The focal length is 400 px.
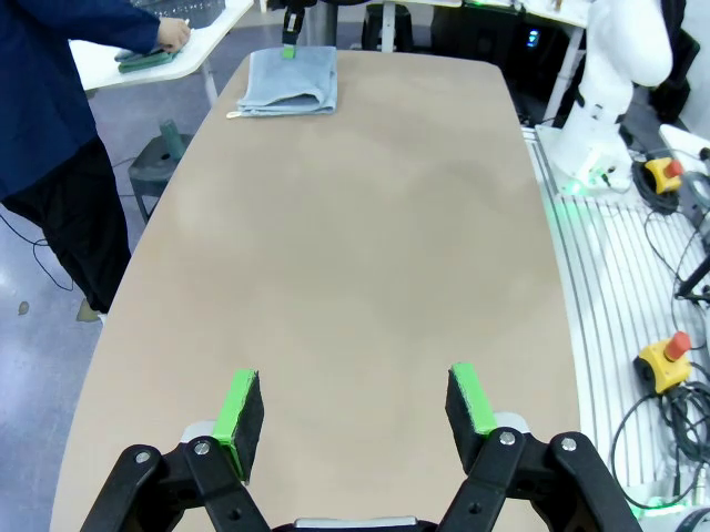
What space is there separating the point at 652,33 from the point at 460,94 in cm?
40.8

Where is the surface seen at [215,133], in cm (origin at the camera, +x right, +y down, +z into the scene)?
(-25.1, -25.7, 67.7)

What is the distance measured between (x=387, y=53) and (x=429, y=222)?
20.62 inches

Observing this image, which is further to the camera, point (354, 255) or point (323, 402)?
point (354, 255)

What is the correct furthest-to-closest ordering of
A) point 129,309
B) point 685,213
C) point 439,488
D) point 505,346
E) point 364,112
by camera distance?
point 685,213, point 364,112, point 129,309, point 505,346, point 439,488

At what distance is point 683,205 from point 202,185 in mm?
1089

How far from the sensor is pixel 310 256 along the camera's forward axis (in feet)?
1.702

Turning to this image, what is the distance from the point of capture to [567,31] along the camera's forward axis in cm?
154.6

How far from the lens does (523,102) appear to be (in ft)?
7.416

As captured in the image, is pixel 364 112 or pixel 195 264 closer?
pixel 195 264

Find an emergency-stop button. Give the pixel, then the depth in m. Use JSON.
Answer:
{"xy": [668, 355], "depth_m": 0.494}

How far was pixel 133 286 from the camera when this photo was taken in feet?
1.633

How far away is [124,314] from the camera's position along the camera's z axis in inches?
18.62

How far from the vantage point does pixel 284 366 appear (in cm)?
43.6

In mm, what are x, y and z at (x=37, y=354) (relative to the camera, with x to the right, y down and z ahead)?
(-1385, 350, 1355)

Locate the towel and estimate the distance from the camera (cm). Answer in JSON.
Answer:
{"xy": [286, 81], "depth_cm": 71.5}

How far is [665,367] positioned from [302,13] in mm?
860

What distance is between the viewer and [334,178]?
0.597 meters

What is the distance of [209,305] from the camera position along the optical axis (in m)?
0.481
